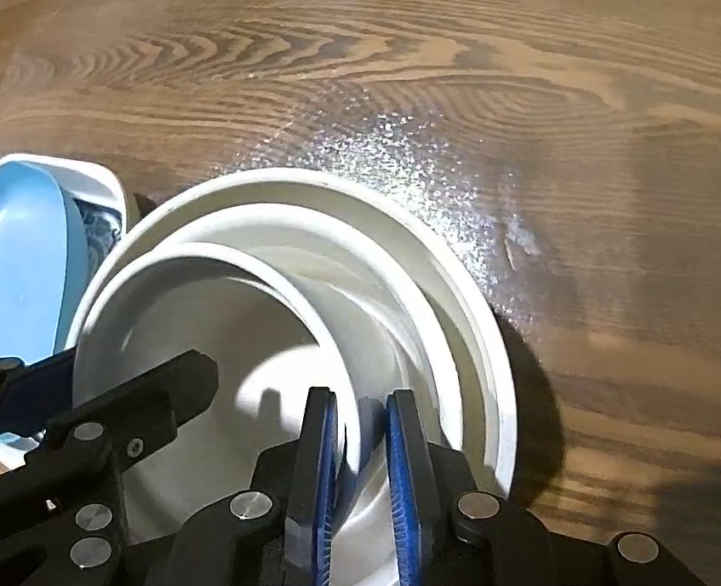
What's the distance from my viewpoint to the spot at (424,175), in cm?
=> 19.3
What's the depth of the spot at (4,313) in this frame, in cm?
=> 22.7
Tell me which of the spot at (14,124) and the spot at (625,172) sits nearer to the lens.
=> spot at (625,172)
Now determine: the spot at (339,114) or the spot at (139,292), which is farther from the camera?
=> spot at (339,114)
how far away is the spot at (424,175) from the spot at (32,31)
Answer in cm.
=> 33.9
